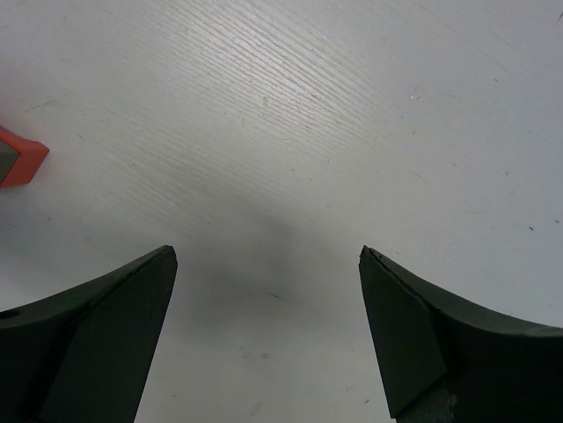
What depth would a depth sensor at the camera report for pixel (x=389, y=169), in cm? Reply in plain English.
About 25.2 cm from the camera.

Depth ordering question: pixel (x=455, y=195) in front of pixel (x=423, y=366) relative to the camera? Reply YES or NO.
NO

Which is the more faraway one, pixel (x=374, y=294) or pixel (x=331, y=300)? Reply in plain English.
Pixel (x=331, y=300) is further.

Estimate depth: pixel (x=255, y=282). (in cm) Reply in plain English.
Its depth is about 26.3 cm.

